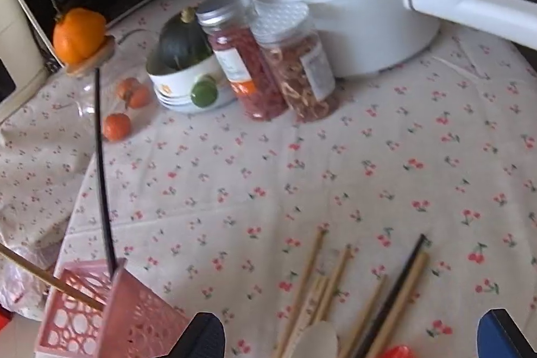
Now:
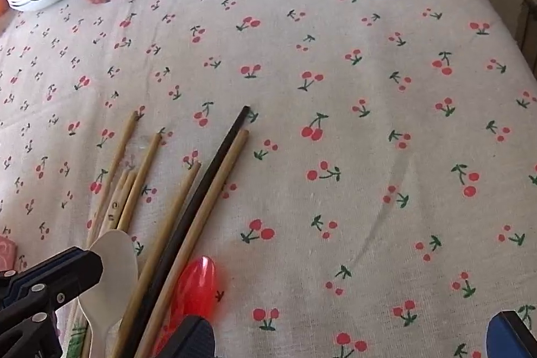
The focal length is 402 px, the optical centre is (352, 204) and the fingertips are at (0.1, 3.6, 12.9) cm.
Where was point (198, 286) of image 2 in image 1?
out of view
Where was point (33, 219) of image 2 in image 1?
[213, 304]
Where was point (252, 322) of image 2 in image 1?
out of view
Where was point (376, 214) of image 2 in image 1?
[526, 316]
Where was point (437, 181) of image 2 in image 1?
out of view
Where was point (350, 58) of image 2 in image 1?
[498, 201]
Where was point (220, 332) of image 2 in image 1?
out of view
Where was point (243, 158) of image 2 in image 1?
[424, 275]
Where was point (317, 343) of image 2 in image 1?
out of view
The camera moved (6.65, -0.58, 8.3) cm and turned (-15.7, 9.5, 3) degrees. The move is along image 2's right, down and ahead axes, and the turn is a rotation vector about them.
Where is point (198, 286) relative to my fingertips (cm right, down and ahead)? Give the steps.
In image 1: out of view, so can't triangulate
Estimated depth ≈ 18.6 cm
Right of the camera ≈ -7.7 cm
Down from the camera ≈ 4.1 cm
Offset = (right, down, depth) − fingertips = (-7.7, 4.1, 18.6) − (0.1, 3.6, 12.9) = (-7.8, 0.5, 5.7) cm
Would closing now pinch that exact spot? no
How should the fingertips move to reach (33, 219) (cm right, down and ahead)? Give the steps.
In image 1: (213, 304)
Lens distortion: too large to triangulate
Estimated depth ≈ 22.7 cm
Right of the camera ≈ -23.6 cm
Down from the camera ≈ 1.1 cm
Offset = (right, down, depth) − fingertips = (-23.6, 1.1, 22.7) − (0.1, 3.6, 12.9) = (-23.7, -2.5, 9.8) cm
Would closing now pinch that exact spot? no
